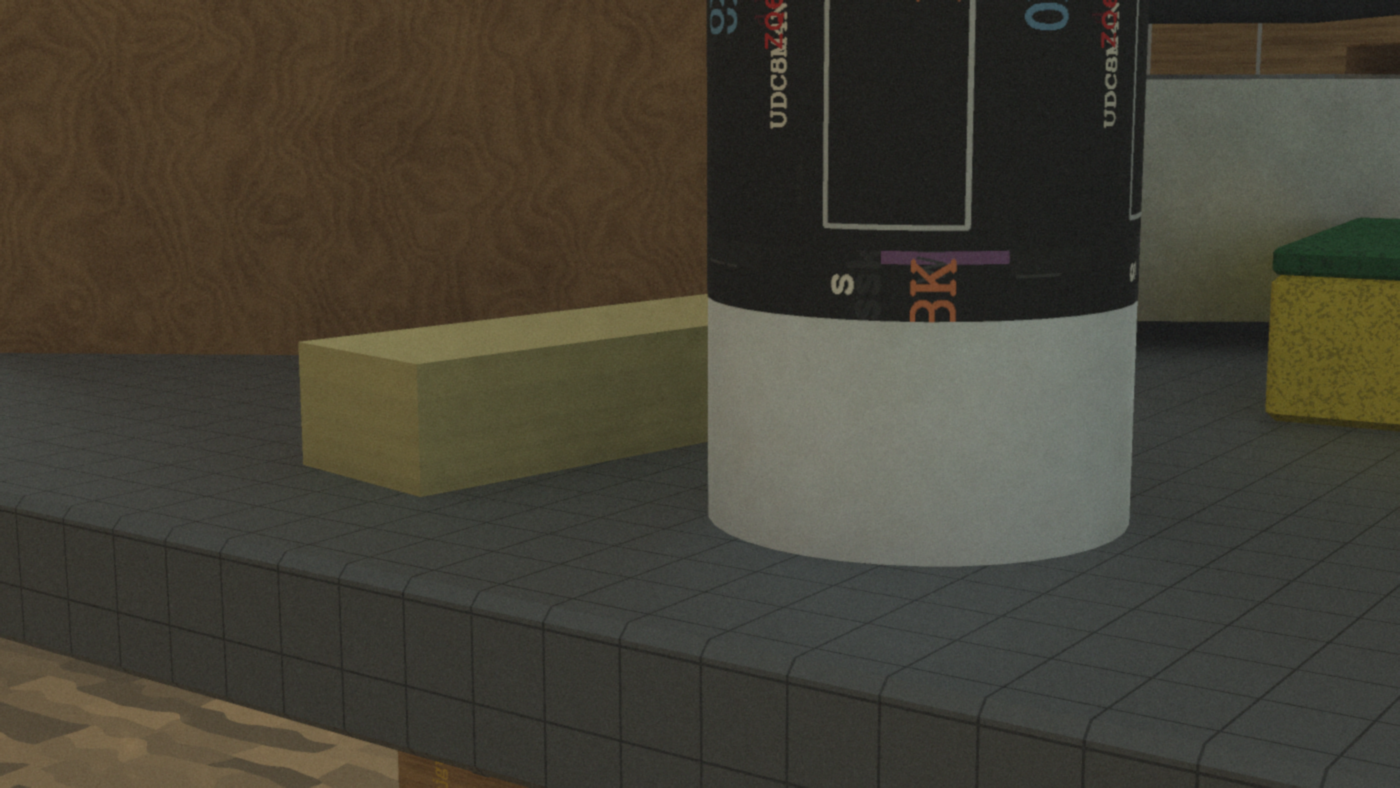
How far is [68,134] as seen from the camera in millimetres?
524

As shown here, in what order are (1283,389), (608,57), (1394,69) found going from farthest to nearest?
(1394,69) > (608,57) > (1283,389)

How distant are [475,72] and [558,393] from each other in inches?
6.66

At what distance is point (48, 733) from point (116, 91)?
8.209ft

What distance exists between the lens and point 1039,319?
0.30m

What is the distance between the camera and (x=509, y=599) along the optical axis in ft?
0.94

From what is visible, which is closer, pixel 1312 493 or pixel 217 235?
pixel 1312 493

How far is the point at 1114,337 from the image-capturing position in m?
0.31

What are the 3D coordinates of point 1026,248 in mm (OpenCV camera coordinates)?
(52, -23, 296)

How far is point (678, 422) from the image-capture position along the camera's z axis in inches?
15.65

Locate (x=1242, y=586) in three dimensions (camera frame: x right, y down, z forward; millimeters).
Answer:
(85, 30, 290)

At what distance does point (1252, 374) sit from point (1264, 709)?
27.1cm

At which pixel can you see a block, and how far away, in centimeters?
(506, 395), 36.4 centimeters

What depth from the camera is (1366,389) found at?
414 mm

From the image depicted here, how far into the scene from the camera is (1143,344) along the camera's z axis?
1.791ft

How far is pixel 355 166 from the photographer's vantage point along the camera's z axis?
1.706 ft

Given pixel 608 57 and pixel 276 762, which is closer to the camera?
pixel 608 57

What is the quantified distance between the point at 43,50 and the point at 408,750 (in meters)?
0.30
